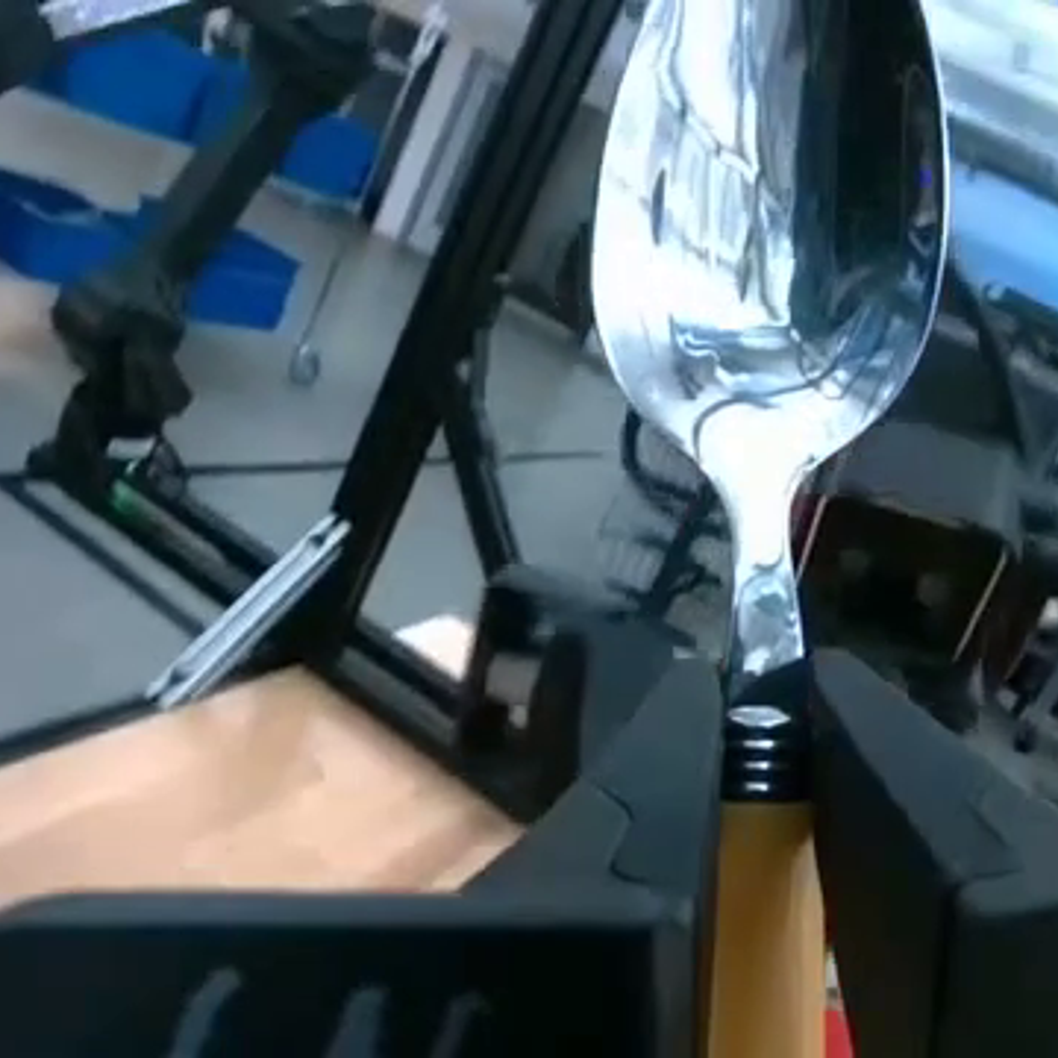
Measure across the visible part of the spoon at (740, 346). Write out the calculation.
Actual size ≈ 4.2 cm
Edge pixels: (603, 346), (921, 346)
Size in the image = 921 - 603 = 318 px
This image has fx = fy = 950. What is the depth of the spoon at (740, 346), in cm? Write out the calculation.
Depth = focal length × actual size / size in the image = 950 × 4.2 / 318 = 12.5 cm
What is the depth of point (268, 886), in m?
0.460
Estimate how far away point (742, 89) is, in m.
0.130
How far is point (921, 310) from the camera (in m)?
0.126
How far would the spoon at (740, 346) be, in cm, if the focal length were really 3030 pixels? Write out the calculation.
Depth = focal length × actual size / size in the image = 3030 × 4.2 / 318 = 40.0 cm
